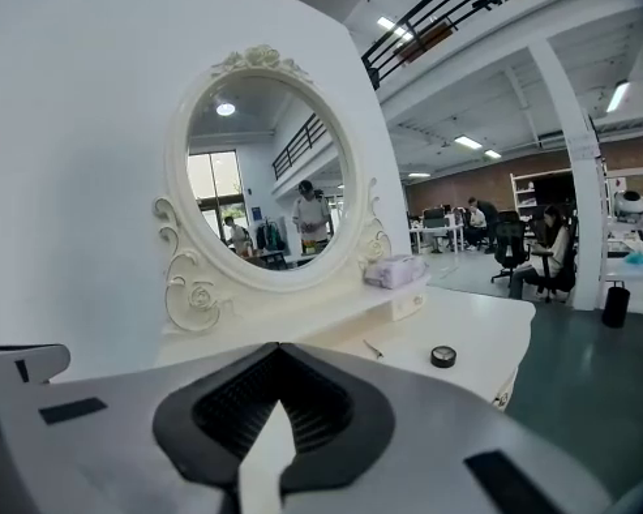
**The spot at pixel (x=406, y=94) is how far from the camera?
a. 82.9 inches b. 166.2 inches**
a. 82.9 inches

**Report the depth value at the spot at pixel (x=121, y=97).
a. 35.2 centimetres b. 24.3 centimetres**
b. 24.3 centimetres

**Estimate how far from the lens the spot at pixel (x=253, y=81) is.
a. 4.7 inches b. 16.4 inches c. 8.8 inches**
b. 16.4 inches

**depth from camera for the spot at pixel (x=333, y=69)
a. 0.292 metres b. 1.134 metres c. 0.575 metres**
c. 0.575 metres

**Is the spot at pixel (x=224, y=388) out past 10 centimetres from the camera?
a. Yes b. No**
b. No

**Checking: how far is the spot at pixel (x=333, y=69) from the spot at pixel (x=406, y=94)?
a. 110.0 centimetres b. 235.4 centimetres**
b. 235.4 centimetres

